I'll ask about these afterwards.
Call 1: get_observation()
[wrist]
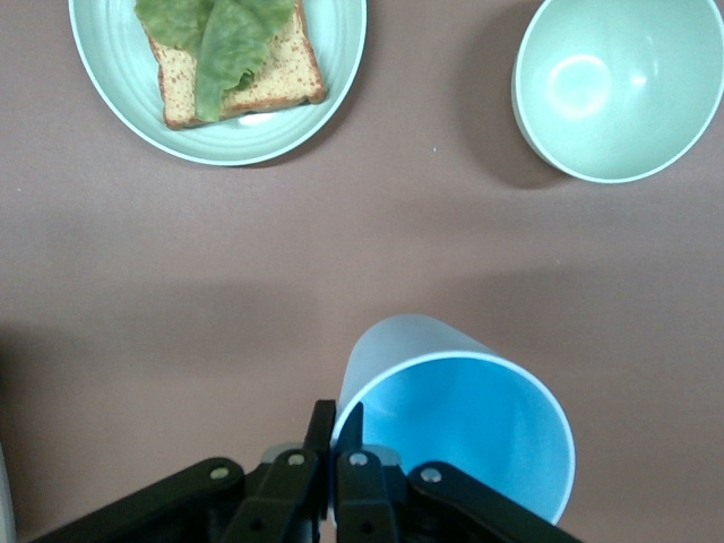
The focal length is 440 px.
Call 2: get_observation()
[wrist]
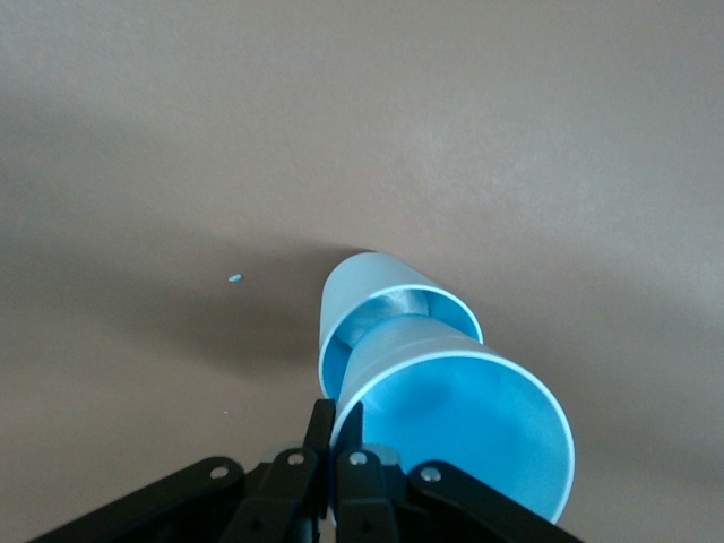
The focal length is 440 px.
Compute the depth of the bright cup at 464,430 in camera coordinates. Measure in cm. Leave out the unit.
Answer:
19.1
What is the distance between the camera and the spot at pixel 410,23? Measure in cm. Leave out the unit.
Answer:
23.6
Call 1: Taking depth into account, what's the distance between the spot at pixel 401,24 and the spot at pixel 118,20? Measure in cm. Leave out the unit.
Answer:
20.1
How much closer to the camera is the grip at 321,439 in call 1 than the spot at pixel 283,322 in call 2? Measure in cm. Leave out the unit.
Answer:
13.6
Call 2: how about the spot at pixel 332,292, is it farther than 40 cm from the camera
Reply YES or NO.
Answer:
NO
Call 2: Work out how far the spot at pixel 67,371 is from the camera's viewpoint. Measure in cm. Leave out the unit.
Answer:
25.4
